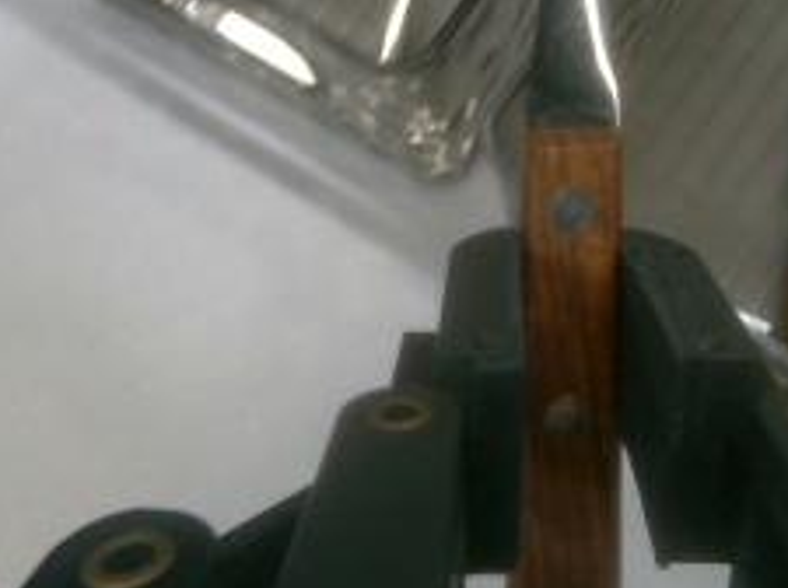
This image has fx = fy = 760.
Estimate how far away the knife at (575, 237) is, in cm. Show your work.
Actual size ≈ 1.0 cm
Edges: (522, 237), (617, 238)
Apparent size = √((617 − 522)² + (238 − 237)²) = 95 px
Depth = focal length × actual size / apparent size = 760 × 1.0 / 95 = 8.0 cm
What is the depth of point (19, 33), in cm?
25.5
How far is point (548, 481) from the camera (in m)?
0.084
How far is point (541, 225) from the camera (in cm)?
8.3
